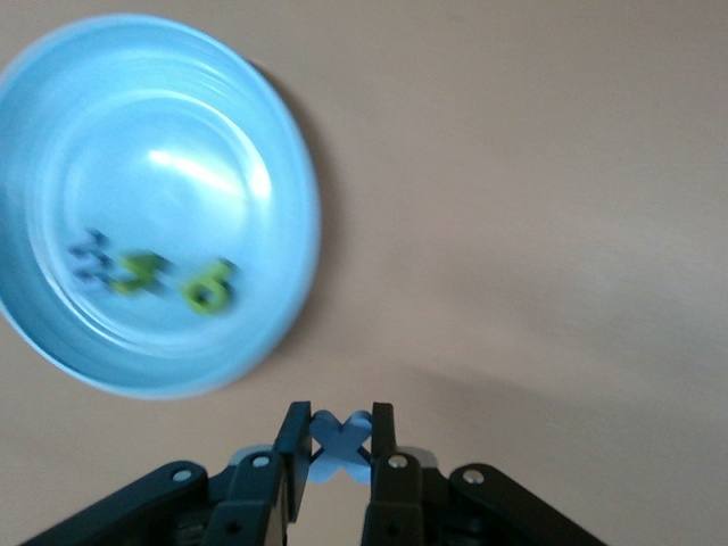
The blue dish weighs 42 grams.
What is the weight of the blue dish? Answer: The blue dish weighs 42 grams.
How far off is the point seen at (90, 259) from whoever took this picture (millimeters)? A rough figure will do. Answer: 259 mm, roughly.
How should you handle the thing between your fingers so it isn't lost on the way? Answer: Keep a steady, gentle grip.
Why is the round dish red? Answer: The round dish isn't red; it's light blue.
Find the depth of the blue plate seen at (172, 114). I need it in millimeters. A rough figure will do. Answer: It's 244 mm away.
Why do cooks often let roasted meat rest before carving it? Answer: Resting helps the meat hold on to more of its juices when it is cut.
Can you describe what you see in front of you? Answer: A round, light blue dish sits on a plain beige surface, with two green pieces and a blue one inside it. Below it, a black gripper is holding a small blue X-shaped piece. The rest of the surface in view is empty.
